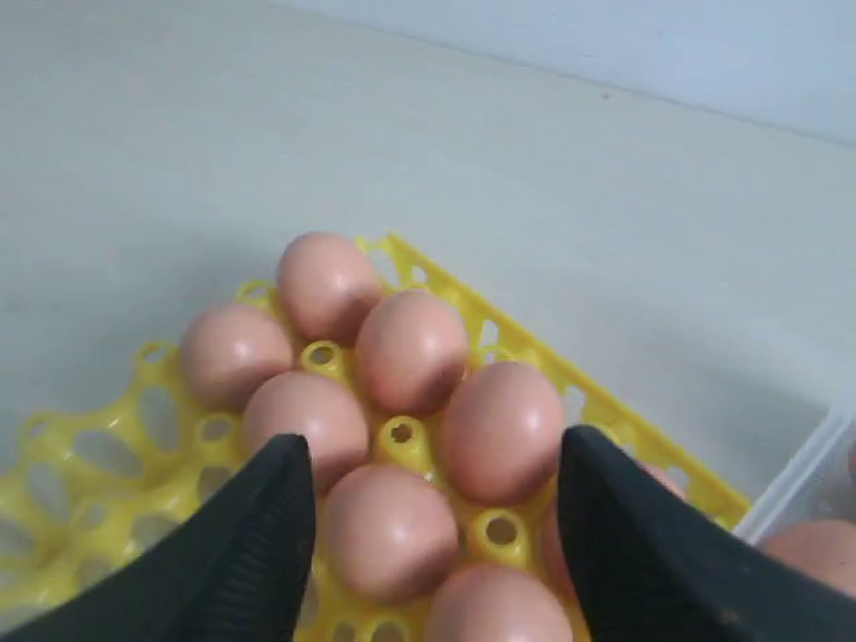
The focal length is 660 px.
> Which half of the photo, left or right, would you crop off to get rid of the part of the yellow tray at (79, 467)?
a: right
b: left
b: left
> Assuming grippers parked at each side edge of the image and the closer one picks things up, will the right gripper pick up the yellow tray at (79, 467)?
a: no
b: yes
a: no
